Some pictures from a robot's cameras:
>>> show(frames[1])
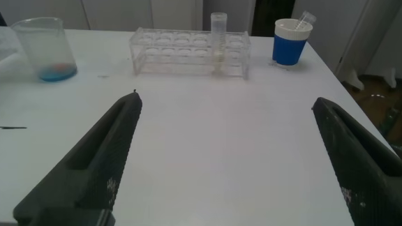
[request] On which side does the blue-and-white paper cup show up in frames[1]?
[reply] right
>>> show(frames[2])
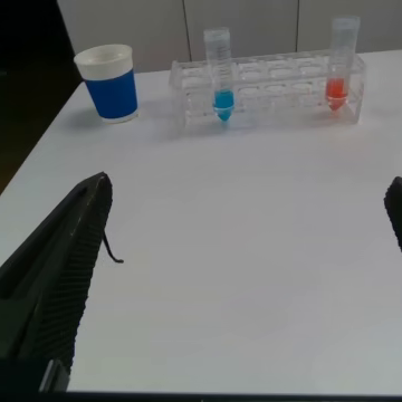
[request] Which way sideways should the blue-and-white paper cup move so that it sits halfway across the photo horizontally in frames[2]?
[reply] right
